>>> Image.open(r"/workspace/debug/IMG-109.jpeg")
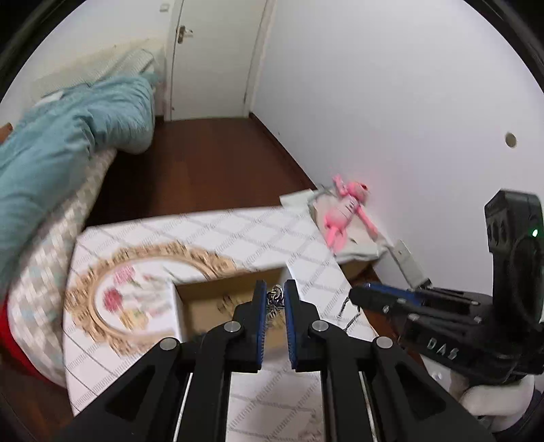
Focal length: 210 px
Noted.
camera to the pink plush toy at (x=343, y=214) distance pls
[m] Roughly 0.853 m.
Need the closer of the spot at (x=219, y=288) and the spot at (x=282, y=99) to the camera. The spot at (x=219, y=288) is closer.
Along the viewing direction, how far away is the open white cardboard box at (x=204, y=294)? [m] I'd say 0.301 m.
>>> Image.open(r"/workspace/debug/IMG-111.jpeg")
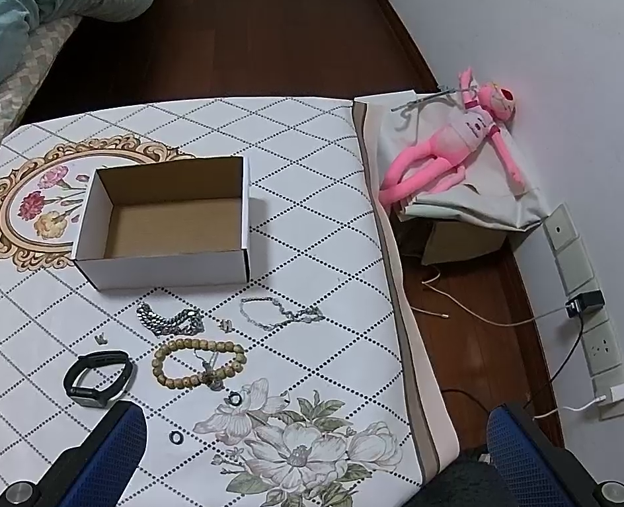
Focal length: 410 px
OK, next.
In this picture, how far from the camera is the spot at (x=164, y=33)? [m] 1.406 m from the camera.
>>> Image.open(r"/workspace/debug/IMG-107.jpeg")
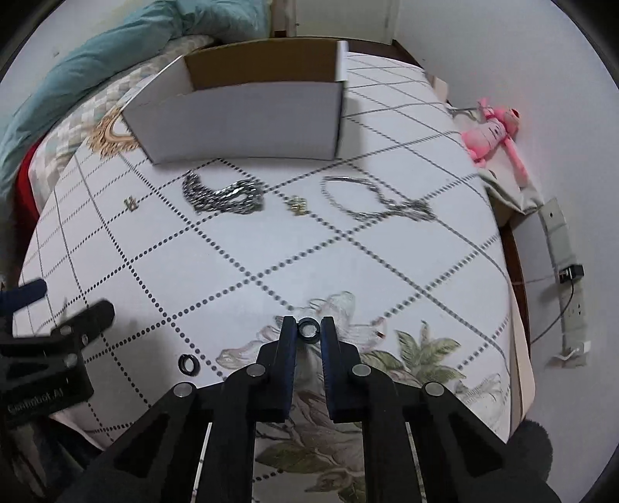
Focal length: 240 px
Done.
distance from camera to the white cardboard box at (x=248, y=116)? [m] 0.137 m from the camera.
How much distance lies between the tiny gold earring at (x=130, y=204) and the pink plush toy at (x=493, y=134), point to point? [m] About 0.839 m apart.
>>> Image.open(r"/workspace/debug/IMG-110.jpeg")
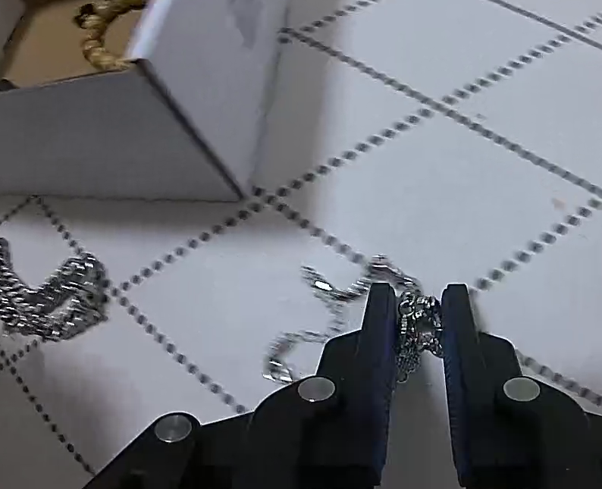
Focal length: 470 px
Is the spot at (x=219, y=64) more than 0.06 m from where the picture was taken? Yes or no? yes
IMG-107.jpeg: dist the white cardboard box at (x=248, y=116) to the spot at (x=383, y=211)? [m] That's roughly 0.115 m.
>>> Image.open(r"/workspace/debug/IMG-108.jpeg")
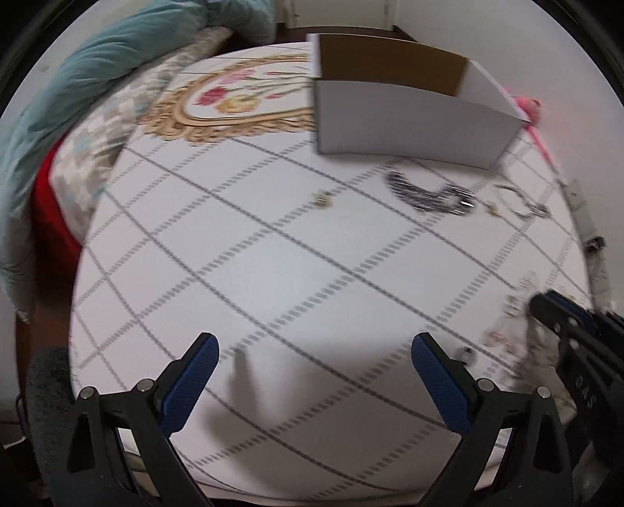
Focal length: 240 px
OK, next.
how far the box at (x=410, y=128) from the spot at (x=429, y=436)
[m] I get 0.212 m.
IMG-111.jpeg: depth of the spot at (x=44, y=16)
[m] It's about 0.658 m away.
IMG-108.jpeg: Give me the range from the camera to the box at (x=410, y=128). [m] It's about 0.146 m away.
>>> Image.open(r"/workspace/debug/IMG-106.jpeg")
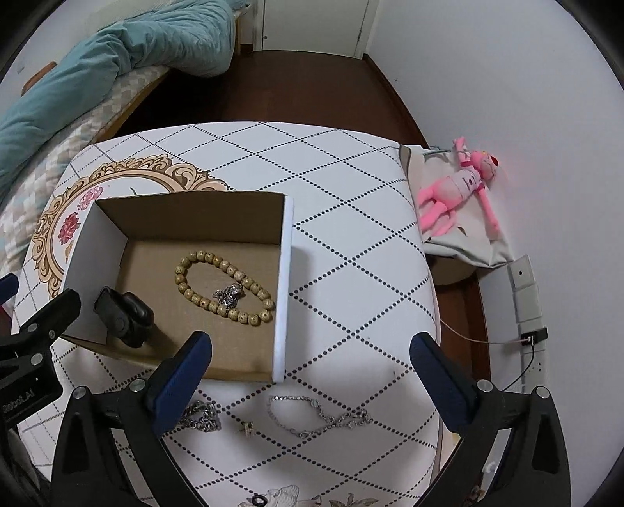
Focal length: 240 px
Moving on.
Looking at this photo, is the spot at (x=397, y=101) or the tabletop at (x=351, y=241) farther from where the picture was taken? The spot at (x=397, y=101) is the farther one.
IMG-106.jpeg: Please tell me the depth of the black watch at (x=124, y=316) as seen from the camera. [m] Roughly 0.124 m.
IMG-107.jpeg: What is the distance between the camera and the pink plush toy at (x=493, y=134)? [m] About 0.466 m.
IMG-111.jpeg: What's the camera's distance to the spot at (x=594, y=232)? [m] It's 0.635 m away.
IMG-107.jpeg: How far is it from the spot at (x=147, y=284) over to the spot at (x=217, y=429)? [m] It comes to 0.131 m.
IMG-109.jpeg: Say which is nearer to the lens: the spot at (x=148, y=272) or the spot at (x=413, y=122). The spot at (x=148, y=272) is the nearer one.
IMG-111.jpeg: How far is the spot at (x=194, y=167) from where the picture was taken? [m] The depth is 0.429 m.
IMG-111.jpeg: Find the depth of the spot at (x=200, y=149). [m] Around 0.517 m.
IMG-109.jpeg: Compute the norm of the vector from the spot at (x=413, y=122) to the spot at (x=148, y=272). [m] About 0.916 m.
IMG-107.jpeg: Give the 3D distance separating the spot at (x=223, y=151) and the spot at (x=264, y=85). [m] I'd say 0.074 m.
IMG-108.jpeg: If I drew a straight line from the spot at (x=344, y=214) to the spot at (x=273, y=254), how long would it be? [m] Roughly 0.055 m.
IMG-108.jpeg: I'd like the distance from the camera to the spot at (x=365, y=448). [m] 0.111 m from the camera.
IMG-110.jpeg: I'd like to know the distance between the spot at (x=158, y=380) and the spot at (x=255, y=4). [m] Roughly 0.120 m in a straight line.
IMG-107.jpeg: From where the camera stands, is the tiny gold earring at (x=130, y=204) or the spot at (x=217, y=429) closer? Should be the spot at (x=217, y=429).
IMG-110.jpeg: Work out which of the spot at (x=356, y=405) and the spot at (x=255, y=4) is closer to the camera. It looks like the spot at (x=356, y=405) is nearer.
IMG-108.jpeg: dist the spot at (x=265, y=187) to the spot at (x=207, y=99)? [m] Roughly 0.183 m.
